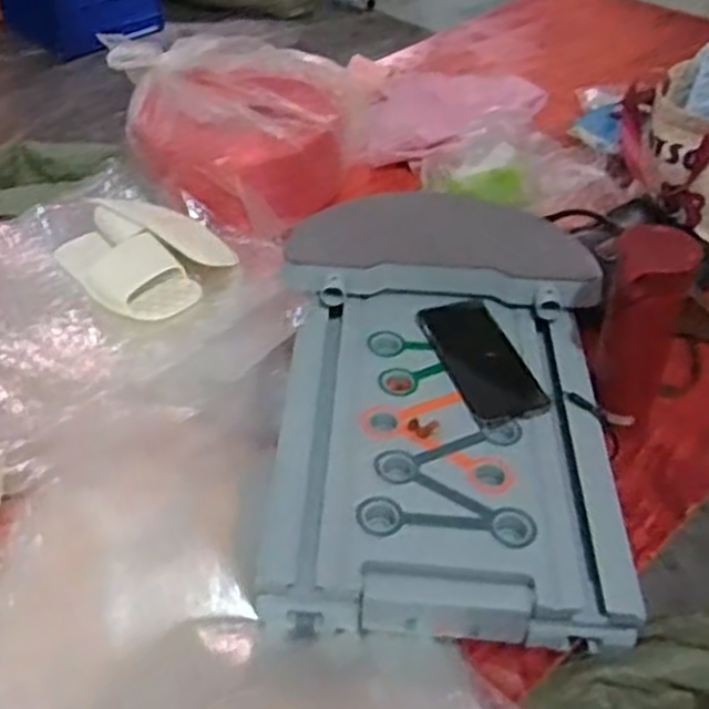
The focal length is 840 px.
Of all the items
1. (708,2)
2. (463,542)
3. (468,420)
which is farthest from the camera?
(708,2)

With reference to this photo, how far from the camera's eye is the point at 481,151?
1209 mm

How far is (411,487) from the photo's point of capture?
0.77m

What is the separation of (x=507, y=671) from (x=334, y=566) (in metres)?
0.17

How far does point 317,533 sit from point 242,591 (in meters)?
0.08

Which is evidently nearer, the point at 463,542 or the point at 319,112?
the point at 463,542

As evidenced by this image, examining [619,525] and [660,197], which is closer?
[619,525]

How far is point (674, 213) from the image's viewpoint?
112.1cm

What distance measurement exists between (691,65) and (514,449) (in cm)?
61.7

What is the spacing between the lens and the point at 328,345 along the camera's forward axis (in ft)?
2.97

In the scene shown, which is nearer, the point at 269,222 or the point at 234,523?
the point at 234,523

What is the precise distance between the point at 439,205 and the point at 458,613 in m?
0.54

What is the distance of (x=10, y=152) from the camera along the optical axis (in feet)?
5.07

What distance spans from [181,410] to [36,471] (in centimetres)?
14.0

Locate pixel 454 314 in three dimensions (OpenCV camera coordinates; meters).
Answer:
(0.109, -0.045, 0.922)

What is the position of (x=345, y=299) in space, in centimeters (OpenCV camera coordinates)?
(-1.1, -6.2, 94.1)

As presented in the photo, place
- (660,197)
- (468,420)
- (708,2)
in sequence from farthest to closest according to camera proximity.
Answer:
1. (708,2)
2. (660,197)
3. (468,420)

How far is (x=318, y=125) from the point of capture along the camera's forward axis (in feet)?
3.81

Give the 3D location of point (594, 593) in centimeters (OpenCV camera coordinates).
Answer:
(19.3, 19.1, 71.0)

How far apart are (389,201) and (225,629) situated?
0.58 m

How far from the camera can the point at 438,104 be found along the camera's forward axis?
141.5 centimetres

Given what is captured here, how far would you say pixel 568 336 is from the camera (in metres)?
0.93

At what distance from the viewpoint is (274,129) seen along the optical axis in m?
1.15
